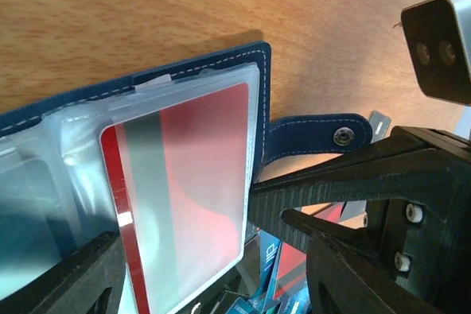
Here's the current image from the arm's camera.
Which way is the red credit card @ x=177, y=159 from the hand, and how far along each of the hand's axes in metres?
The fingertips need to go 0.012 m to the left, 0.025 m up and 0.012 m forward.

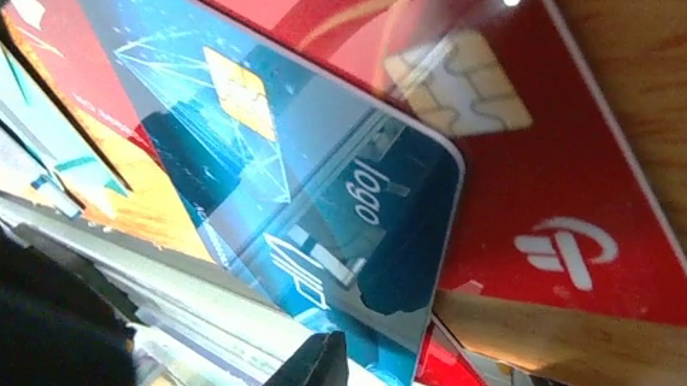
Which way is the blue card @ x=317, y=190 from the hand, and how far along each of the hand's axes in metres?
The fingertips need to go 0.014 m to the left, 0.037 m up and 0.013 m back.

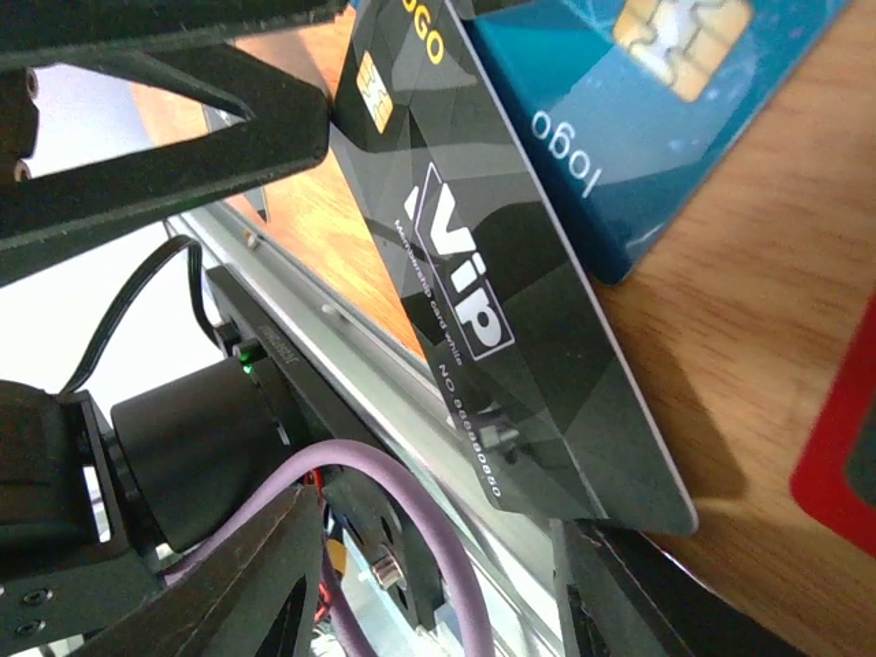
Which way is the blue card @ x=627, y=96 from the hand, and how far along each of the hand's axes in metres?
The fingertips need to go 0.018 m to the right, 0.069 m up and 0.014 m back.

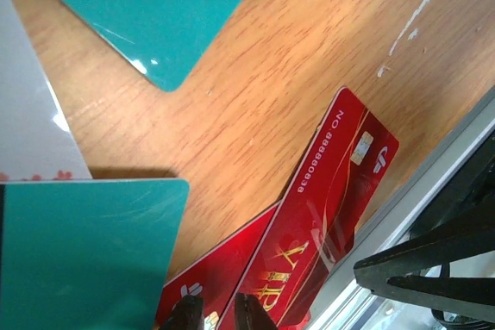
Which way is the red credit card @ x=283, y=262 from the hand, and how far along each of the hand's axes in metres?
The fingertips need to go 0.022 m to the right, 0.000 m up and 0.023 m forward.

